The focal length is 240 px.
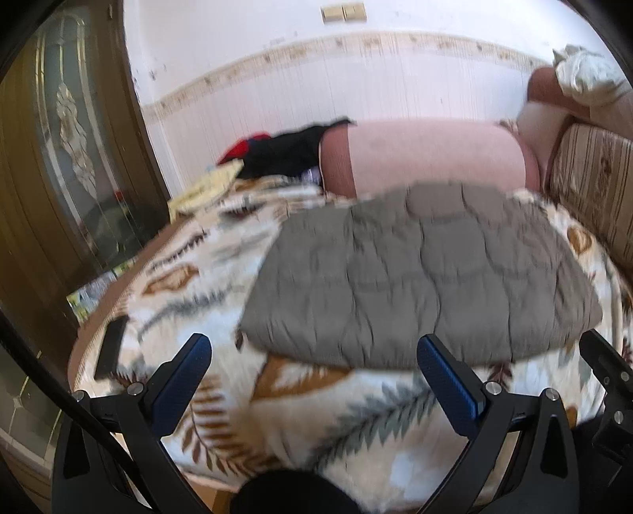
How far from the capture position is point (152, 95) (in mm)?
843

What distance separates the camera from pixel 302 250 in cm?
34.3

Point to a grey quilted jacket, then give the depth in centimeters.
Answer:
(419,284), 26.1 centimeters

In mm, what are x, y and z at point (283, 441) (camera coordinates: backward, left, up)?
(-225, 37, -204)

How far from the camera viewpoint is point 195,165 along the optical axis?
3.588 feet

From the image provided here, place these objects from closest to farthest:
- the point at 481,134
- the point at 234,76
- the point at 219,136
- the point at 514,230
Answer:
the point at 514,230 < the point at 481,134 < the point at 234,76 < the point at 219,136

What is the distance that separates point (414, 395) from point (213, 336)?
309 millimetres

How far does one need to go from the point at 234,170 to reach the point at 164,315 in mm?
636

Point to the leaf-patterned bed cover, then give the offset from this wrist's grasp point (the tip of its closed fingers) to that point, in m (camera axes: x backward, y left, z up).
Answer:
(356, 415), offset (-0.105, -0.047, -0.136)

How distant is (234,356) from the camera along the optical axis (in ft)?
1.066

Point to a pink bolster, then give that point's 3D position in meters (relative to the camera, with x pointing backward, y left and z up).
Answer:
[427,158], at (-0.643, -0.348, 0.329)

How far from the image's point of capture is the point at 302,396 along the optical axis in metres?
0.264

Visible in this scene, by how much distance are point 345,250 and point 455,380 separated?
270 millimetres

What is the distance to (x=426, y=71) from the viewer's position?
672 mm

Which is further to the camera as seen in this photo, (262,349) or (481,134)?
(481,134)

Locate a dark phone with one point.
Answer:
(111, 348)

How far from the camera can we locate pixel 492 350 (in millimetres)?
208

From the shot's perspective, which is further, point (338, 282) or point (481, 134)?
point (481, 134)

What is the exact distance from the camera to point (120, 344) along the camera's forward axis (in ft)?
1.174

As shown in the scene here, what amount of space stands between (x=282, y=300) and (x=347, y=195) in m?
0.561

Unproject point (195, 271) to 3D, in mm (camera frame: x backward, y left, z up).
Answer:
(-521, 280, -16)

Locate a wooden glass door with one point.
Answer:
(63, 166)
